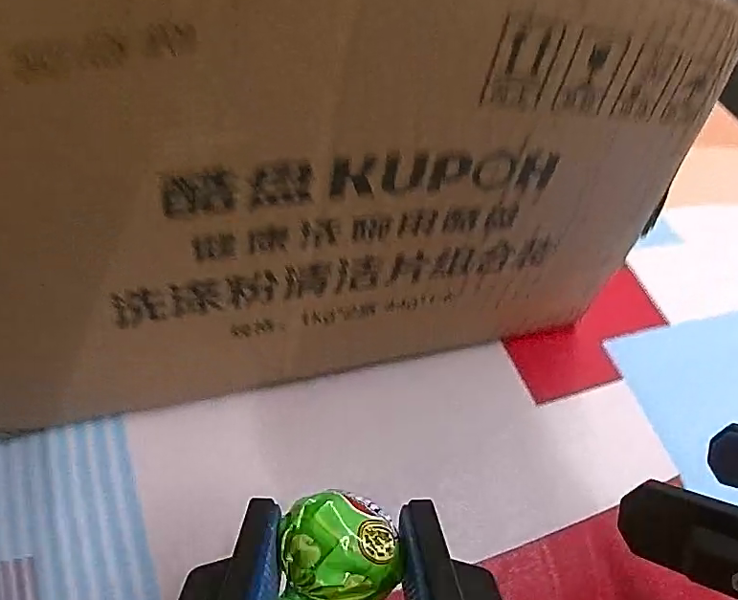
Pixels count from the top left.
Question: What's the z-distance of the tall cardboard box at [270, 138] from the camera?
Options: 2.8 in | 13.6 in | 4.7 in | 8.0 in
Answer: 4.7 in

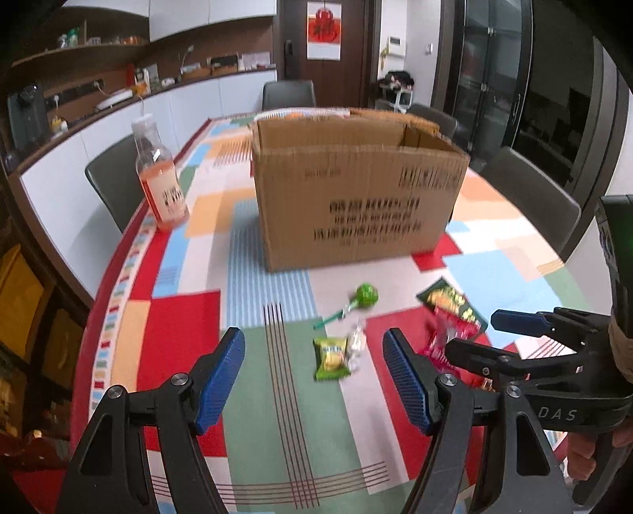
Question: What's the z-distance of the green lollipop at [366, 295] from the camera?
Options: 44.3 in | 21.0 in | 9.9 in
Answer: 9.9 in

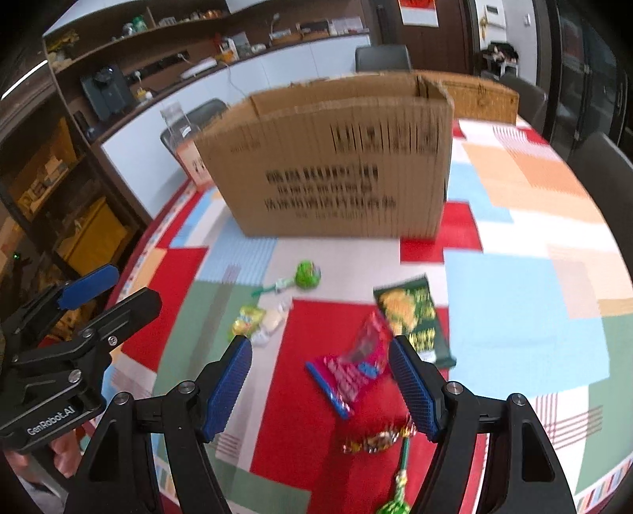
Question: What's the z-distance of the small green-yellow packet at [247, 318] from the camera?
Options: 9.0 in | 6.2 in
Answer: 9.0 in

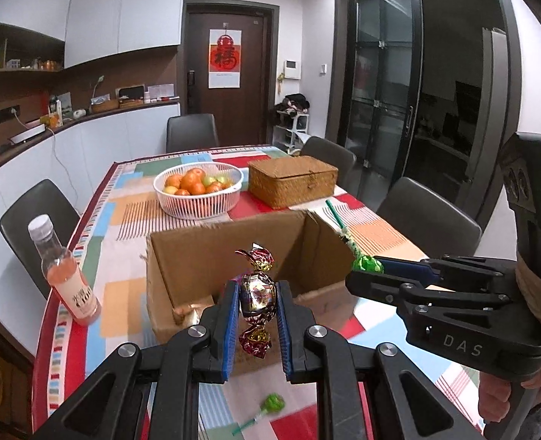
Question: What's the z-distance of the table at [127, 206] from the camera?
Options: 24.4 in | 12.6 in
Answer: 24.4 in

